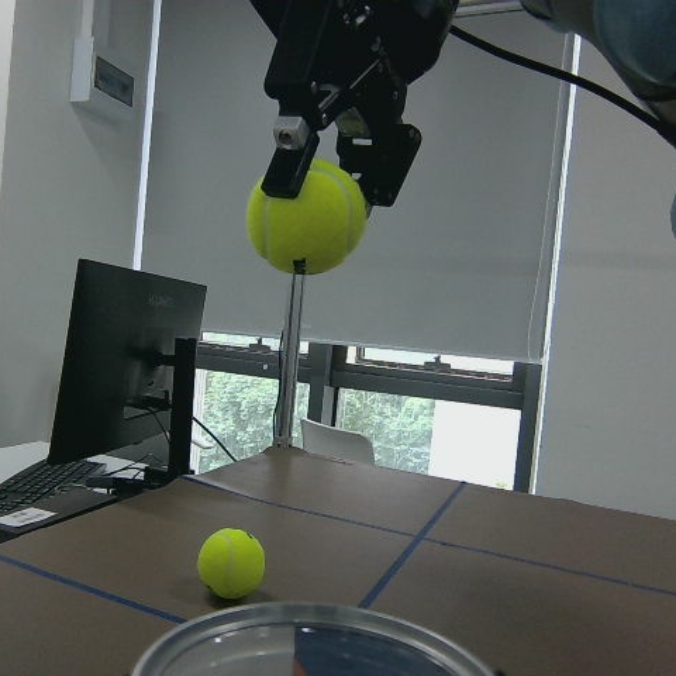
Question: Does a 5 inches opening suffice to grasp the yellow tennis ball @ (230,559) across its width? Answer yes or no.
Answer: yes

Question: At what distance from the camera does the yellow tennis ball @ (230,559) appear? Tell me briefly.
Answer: Looking through the camera, the yellow tennis ball @ (230,559) is about 64.0 centimeters away.

